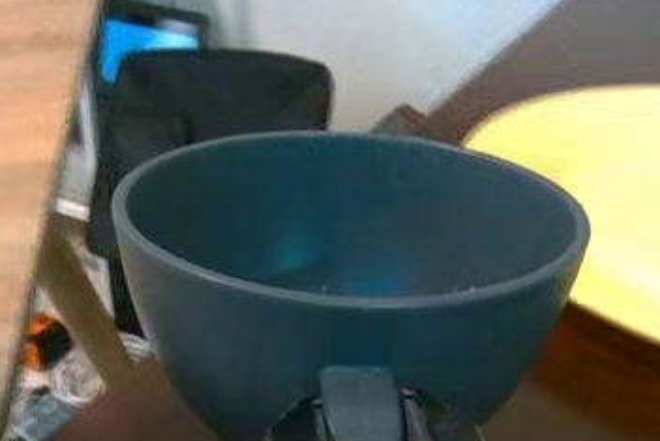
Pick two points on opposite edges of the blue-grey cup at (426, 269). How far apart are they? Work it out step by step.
True size ~ 8.0 cm
Opposite edges: (140, 312), (583, 247)
Apparent size = sqrt((583 - 140)**2 + (312 - 247)**2) = 448 px
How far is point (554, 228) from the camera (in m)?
0.161
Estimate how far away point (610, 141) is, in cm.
32.0
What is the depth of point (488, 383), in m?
0.132
